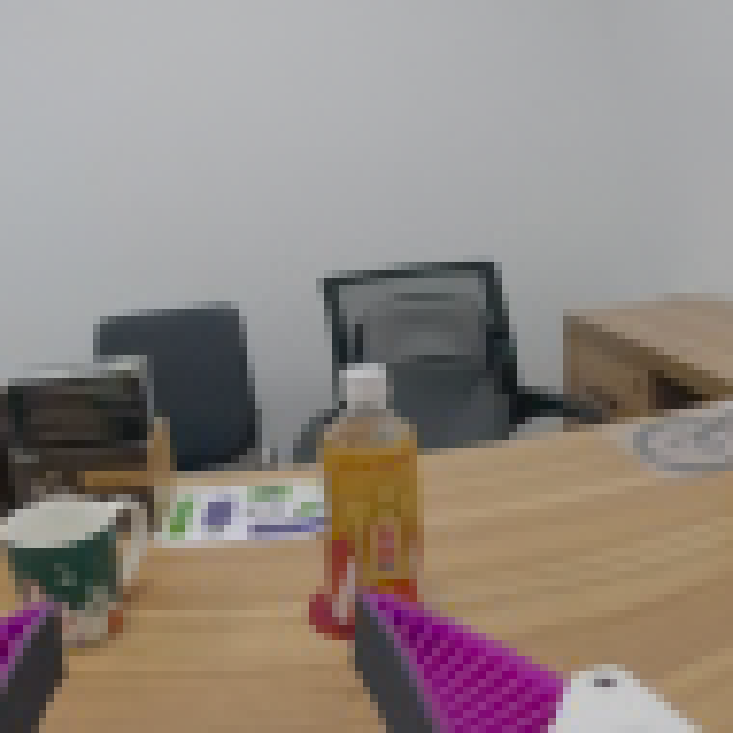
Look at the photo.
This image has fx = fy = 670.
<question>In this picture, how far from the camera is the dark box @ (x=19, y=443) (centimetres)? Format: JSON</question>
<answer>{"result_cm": 61.0}</answer>
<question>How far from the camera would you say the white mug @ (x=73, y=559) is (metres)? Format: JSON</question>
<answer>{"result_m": 0.424}</answer>
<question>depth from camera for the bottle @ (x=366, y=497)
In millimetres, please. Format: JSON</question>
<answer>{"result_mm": 462}</answer>
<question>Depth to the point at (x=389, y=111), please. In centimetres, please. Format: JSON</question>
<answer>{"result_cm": 179.8}</answer>
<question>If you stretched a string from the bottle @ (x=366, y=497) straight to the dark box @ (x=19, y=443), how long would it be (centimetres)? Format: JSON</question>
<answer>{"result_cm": 37.6}</answer>
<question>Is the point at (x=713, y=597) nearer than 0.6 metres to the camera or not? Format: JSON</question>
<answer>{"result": true}</answer>
